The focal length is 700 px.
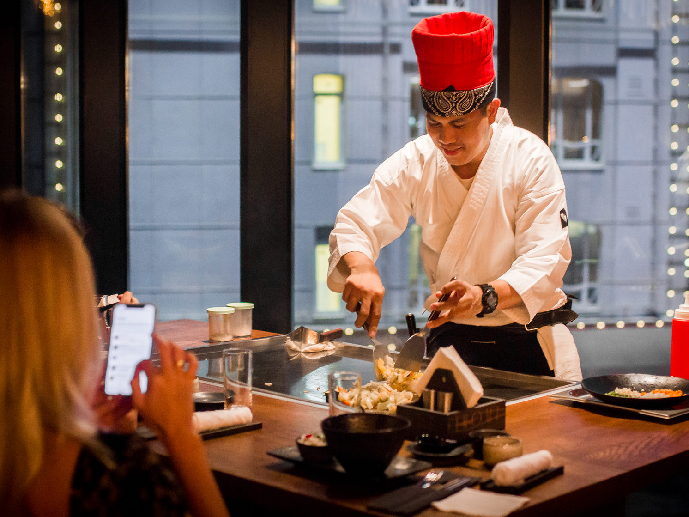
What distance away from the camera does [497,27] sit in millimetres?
3064

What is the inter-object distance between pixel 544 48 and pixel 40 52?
2669 millimetres

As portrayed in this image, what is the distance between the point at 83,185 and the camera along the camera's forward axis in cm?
354

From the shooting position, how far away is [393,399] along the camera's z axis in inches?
58.6

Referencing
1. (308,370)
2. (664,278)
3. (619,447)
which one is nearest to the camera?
(619,447)

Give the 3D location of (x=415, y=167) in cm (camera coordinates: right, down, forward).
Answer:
(23, -29, 224)

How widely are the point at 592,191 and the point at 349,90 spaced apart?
4.34 ft

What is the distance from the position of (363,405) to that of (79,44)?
112 inches

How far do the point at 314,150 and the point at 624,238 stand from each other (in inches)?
63.1

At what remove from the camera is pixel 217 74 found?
11.8 feet

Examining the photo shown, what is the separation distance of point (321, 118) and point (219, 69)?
0.59 metres

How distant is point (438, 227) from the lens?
7.29 feet

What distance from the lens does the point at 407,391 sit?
1577 mm

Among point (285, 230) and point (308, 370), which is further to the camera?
point (285, 230)

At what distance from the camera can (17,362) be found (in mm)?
784

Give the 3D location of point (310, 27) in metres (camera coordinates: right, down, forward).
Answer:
(-0.17, -1.17, 3.52)

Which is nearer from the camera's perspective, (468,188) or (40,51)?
(468,188)

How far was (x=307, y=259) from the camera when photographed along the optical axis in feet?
11.7

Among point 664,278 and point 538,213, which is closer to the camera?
point 538,213

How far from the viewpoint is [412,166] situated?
2.25 meters

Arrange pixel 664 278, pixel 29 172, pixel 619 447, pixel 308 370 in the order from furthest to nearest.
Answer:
1. pixel 29 172
2. pixel 664 278
3. pixel 308 370
4. pixel 619 447

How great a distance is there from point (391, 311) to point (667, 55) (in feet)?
5.99

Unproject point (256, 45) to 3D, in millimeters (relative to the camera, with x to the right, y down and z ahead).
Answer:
(-411, -998, 3270)
